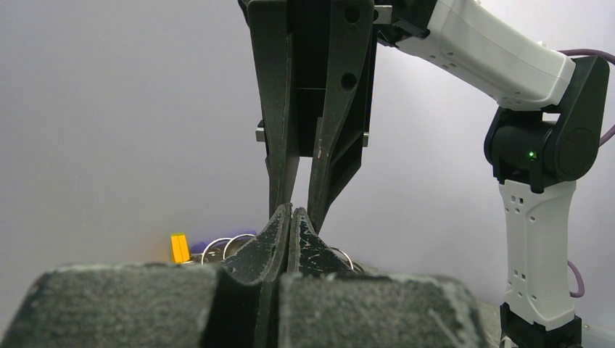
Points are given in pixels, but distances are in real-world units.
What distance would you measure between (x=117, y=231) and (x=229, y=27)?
0.583 meters

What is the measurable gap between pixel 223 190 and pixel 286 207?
2.595ft

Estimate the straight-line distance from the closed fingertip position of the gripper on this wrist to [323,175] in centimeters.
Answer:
2.4

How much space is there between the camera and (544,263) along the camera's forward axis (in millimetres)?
376

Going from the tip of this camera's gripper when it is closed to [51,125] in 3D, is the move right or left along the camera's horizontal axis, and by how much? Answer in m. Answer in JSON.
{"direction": "left", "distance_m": 0.455}

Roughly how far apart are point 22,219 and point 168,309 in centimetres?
70.8

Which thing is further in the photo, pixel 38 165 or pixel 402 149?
pixel 402 149

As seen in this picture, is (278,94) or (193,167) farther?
(193,167)

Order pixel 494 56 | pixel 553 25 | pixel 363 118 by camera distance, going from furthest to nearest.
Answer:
pixel 553 25, pixel 494 56, pixel 363 118

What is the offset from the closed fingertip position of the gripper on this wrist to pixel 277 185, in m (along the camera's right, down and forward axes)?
(-0.009, -0.013, 0.010)

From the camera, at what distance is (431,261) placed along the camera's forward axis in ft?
2.607

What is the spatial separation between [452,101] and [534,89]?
41.9 centimetres

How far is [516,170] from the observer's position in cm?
36.7

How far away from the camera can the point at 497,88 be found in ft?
1.061

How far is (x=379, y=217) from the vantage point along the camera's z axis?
0.860m

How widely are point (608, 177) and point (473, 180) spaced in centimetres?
22.5

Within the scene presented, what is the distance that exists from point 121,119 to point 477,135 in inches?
30.42

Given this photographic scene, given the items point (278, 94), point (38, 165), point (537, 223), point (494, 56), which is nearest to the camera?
point (278, 94)

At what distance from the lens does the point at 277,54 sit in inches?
6.50

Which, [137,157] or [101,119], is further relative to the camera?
[137,157]

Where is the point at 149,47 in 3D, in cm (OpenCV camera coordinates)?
(-34.4, -28.0, 67.7)

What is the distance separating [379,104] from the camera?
0.817 meters

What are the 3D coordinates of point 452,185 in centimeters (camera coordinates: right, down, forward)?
(34.7, 2.4, 74.1)

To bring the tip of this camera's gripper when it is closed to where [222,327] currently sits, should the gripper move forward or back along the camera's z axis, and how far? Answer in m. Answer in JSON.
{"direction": "back", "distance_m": 0.110}

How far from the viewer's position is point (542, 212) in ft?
1.178

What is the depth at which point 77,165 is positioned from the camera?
599 mm

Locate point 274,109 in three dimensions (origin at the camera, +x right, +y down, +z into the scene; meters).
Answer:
(-0.017, -0.035, 0.165)
